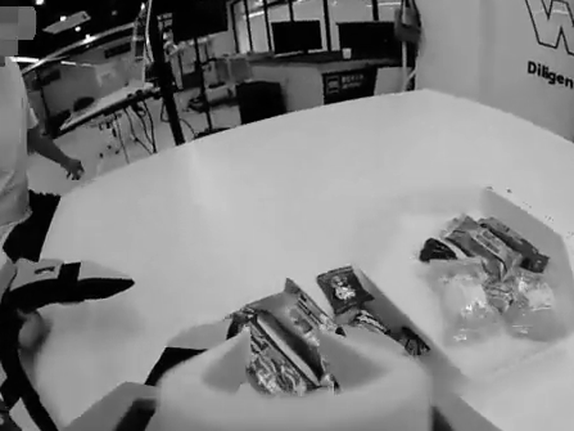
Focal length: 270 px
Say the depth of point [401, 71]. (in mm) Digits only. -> 2034
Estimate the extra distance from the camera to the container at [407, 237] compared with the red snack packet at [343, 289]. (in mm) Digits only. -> 43
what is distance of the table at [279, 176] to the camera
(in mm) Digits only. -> 375
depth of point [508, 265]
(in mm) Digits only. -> 174
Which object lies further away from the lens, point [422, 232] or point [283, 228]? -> point [283, 228]
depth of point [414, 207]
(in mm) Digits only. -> 261
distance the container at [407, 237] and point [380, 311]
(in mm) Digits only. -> 92
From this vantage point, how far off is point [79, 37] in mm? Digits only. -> 3126
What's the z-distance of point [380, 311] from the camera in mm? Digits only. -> 178
